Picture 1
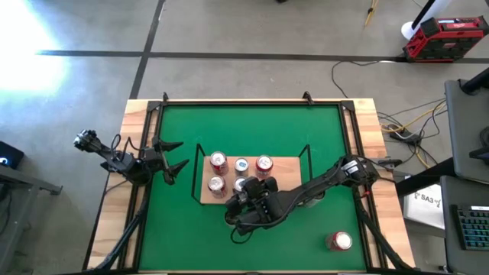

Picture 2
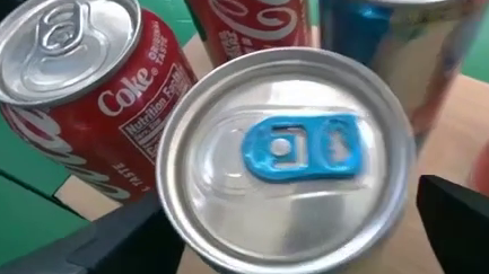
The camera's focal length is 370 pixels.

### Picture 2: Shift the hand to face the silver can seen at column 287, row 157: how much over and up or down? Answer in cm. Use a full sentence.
Aligning the claw with the silver can seen at column 287, row 157 in the gripper's own frame takes 0.9 cm to the left and 2.3 cm up.

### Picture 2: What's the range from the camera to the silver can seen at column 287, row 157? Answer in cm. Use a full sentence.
The depth of the silver can seen at column 287, row 157 is 8.0 cm.

